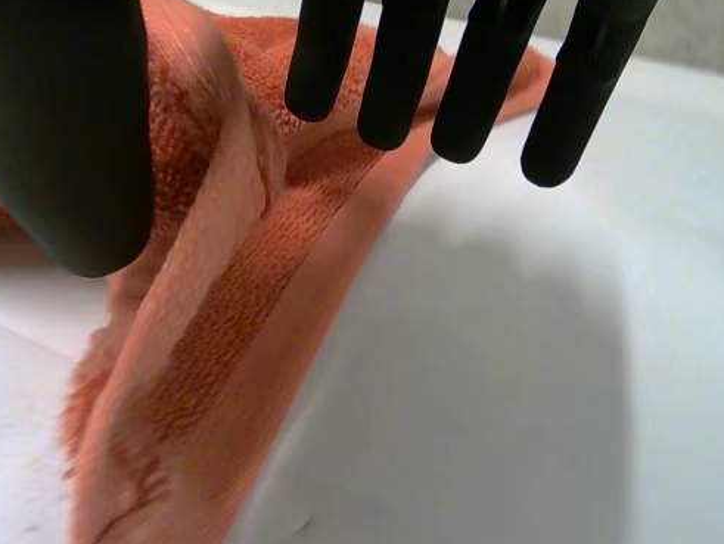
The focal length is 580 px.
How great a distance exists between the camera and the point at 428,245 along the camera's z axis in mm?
191

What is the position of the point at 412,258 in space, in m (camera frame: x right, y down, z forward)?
(0.016, -0.004, 0.186)

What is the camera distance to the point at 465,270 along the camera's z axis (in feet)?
0.608

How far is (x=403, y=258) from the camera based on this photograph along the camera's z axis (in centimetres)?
18.6

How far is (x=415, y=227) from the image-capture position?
196mm

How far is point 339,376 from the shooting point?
0.152 metres

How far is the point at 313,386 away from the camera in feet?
0.487

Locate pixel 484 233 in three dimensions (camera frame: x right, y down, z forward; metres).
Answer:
(0.041, -0.013, 0.198)

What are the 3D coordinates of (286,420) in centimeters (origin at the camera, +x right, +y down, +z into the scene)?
(-1.8, 3.5, 14.0)

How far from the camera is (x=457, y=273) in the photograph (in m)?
0.184

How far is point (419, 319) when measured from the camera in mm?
169

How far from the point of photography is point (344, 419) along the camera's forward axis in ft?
0.471
